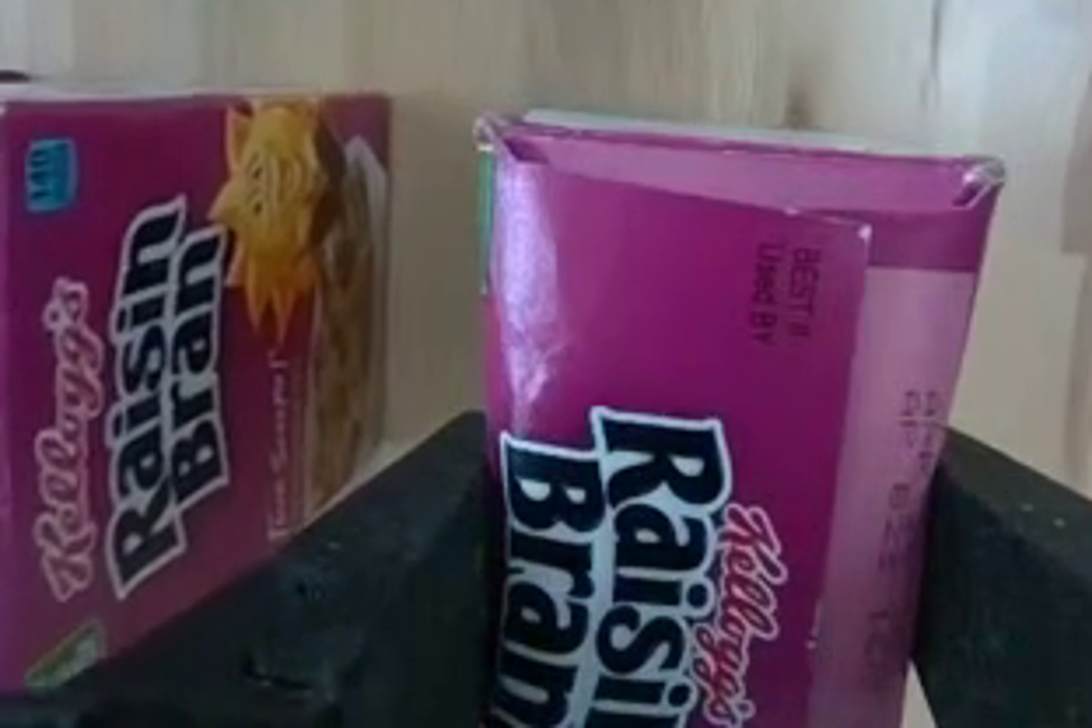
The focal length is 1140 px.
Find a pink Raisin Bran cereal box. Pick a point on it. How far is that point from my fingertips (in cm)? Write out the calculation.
Where the fingertips would meet: pixel (699, 461), depth ~ 11.0 cm
Pink Raisin Bran cereal box: pixel (736, 274), depth ~ 8.6 cm
Forward = object depth - fingertip depth = 8.6 - 11.0 = -2.4 cm
Right of the fingertips ~ 0.1 cm
Down from the fingertips ~ -1.8 cm
Distance = sqrt(forward**2 + right**2 + down**2) = sqrt((-2.4)**2 + 0.1**2 + (-1.8)**2) = 3.0 cm
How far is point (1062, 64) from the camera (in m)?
0.25
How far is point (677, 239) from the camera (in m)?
0.09
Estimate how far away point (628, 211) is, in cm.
8.6
